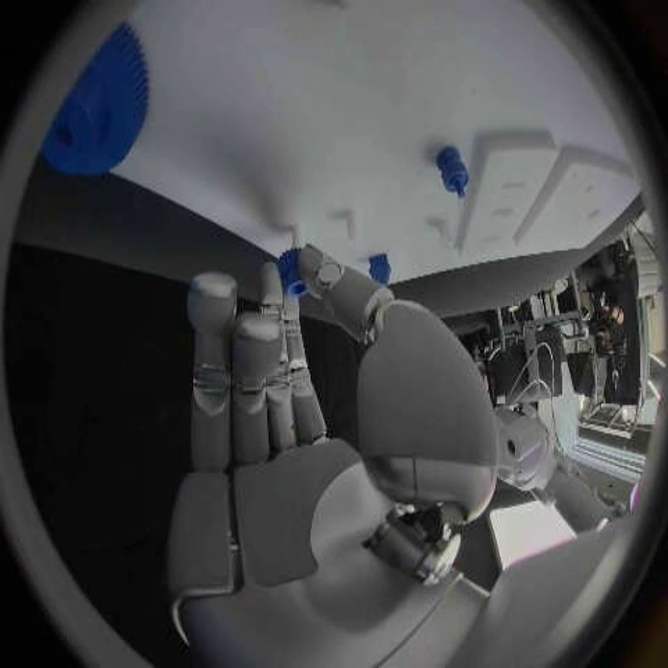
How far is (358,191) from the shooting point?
100mm

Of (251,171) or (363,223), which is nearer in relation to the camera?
(251,171)

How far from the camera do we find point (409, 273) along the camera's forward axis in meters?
0.217

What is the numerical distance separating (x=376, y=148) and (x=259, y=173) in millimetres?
60

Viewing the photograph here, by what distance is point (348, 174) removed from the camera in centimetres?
8.9

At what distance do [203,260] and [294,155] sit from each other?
13.1 cm

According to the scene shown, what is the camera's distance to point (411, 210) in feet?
0.378

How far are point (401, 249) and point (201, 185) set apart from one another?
166 millimetres

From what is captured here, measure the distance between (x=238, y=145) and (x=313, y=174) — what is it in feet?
0.134

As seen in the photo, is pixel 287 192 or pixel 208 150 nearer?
pixel 208 150

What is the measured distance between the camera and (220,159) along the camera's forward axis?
0.220 ft

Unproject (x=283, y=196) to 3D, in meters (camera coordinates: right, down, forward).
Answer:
(-0.027, -0.066, 0.099)

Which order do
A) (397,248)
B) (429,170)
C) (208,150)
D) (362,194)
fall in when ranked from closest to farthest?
(208,150)
(429,170)
(362,194)
(397,248)

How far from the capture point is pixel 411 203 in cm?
10.9

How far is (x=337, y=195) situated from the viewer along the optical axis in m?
0.103

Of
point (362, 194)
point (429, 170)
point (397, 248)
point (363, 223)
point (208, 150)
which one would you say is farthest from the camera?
point (397, 248)

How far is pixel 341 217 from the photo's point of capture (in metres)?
0.122

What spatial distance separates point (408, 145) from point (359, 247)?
0.299 ft

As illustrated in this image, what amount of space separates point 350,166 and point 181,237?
0.131 m

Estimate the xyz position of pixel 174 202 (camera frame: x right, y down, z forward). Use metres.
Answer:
(-0.096, -0.065, 0.082)

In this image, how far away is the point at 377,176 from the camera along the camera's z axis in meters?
0.089

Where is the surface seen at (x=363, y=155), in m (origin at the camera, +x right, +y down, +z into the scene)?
(0.018, -0.072, 0.077)

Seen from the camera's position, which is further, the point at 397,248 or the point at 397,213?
the point at 397,248
